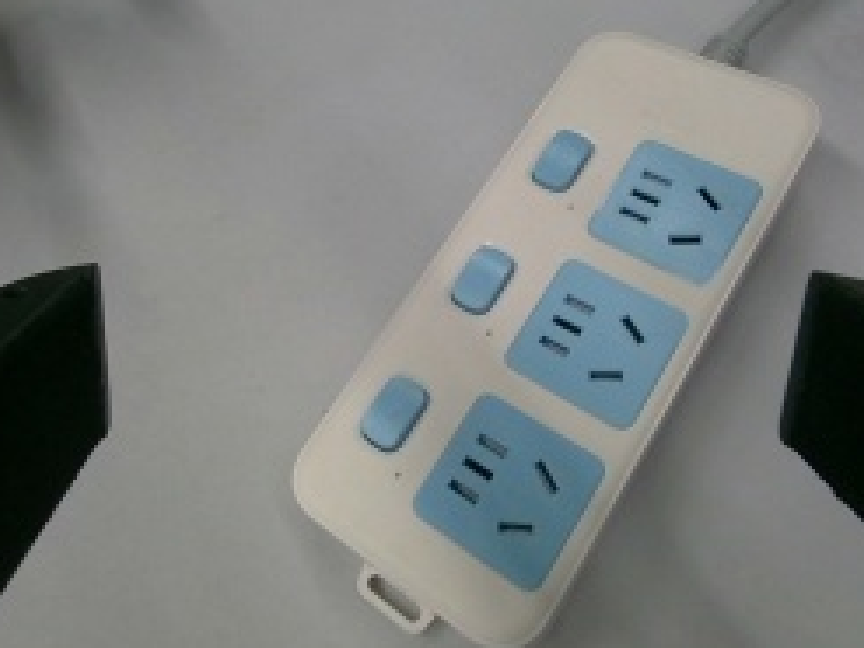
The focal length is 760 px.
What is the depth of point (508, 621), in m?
0.16
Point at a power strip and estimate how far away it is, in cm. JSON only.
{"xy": [484, 436], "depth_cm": 18.3}
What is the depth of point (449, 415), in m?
0.19
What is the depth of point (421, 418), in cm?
18.9
